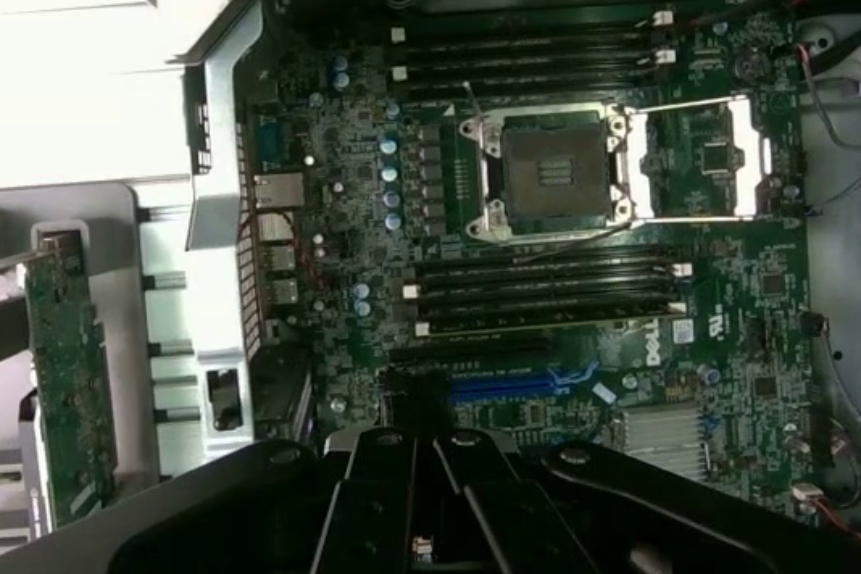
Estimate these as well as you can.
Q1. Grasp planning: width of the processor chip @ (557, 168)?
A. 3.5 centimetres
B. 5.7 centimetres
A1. B

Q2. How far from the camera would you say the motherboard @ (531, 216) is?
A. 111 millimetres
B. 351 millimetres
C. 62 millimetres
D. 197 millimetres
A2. B

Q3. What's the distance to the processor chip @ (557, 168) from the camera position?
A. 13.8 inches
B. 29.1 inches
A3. A

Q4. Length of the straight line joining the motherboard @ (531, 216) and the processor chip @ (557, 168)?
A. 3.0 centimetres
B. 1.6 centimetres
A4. A

